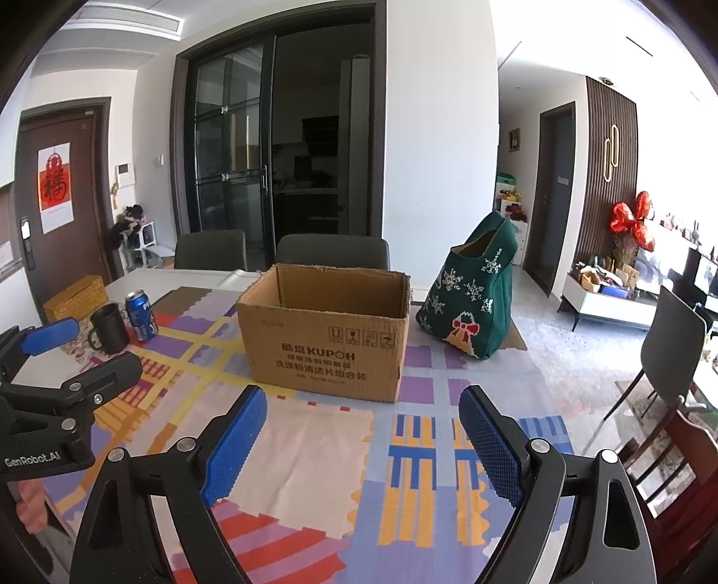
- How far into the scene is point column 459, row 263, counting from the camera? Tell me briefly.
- Close to 0.45 m.
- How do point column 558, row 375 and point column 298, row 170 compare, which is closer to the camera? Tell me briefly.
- I'd say point column 558, row 375.
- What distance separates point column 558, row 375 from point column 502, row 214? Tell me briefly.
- Around 2.67 m.
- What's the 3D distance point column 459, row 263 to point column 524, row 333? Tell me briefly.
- They're about 1.82 m apart.
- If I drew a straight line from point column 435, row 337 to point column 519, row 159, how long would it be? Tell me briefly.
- Around 4.01 m, point to point.
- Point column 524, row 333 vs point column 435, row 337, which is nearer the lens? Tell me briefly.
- point column 435, row 337
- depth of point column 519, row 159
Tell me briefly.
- 3.12 m, roughly.
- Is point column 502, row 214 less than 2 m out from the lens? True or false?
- False
